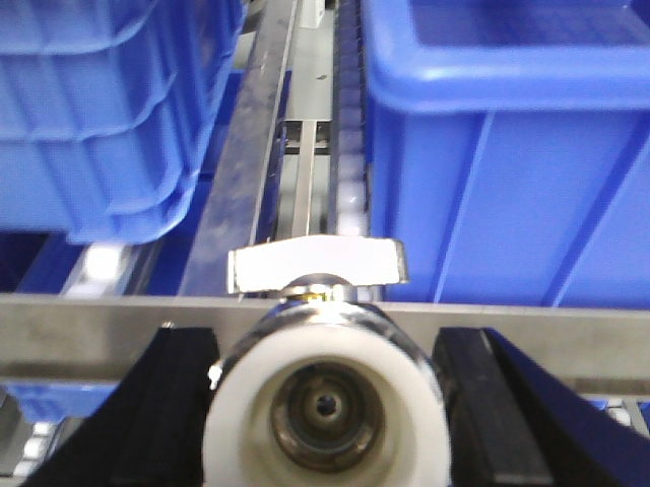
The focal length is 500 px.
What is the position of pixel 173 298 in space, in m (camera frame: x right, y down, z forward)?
(-0.091, 0.043, 0.297)

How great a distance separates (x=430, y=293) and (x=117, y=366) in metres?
0.206

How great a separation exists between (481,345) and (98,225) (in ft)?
0.928

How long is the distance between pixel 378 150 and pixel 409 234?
1.84 inches

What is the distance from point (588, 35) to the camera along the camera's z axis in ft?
1.786

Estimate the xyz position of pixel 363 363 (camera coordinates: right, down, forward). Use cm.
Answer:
(0.7, 2.6, 9.4)

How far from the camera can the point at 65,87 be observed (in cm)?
25.6

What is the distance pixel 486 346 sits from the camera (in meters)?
0.100

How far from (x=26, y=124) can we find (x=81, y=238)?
8.5cm

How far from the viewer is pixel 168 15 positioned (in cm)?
30.4

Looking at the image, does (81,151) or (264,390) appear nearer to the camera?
(264,390)

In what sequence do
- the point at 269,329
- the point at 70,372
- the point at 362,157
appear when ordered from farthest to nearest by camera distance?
the point at 362,157 > the point at 70,372 > the point at 269,329

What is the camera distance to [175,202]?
1.121 feet

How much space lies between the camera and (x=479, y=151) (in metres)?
0.207

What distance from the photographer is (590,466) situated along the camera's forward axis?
0.066 meters

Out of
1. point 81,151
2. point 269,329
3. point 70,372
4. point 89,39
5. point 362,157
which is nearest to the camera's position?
point 269,329

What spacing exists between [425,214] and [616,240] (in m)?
0.098

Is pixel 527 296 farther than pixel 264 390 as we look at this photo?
Yes

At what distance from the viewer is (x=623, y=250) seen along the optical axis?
0.837 ft

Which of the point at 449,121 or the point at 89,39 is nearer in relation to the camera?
the point at 449,121

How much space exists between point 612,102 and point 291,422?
0.157 meters

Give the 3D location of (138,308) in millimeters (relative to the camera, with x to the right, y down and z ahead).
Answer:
(-109, 48, 291)

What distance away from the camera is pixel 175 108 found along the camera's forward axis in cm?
32.6
